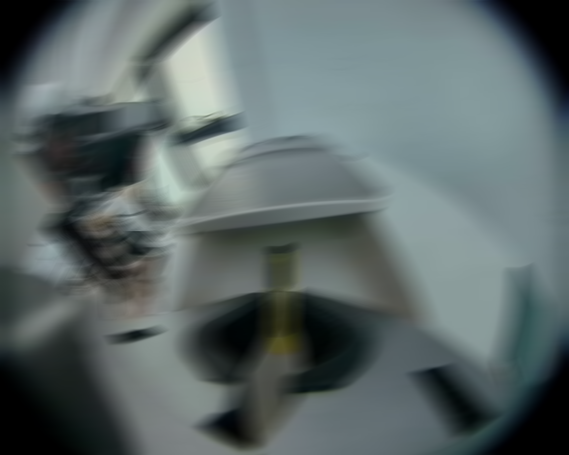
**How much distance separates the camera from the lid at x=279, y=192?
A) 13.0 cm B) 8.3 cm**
A

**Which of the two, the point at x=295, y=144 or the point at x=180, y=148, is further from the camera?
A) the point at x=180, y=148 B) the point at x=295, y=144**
A

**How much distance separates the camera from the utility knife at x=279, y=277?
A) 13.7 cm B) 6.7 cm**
A

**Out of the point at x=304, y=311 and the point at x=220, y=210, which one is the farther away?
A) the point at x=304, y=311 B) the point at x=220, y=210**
B

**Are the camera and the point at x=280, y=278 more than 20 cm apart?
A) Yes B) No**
B

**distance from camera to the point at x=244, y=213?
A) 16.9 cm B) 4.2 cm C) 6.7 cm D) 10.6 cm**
D

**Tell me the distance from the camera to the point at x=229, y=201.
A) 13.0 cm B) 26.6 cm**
A

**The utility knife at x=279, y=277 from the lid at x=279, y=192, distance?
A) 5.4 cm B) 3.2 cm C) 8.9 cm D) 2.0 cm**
C

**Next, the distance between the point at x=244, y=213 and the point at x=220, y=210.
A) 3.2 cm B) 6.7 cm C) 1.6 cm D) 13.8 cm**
A

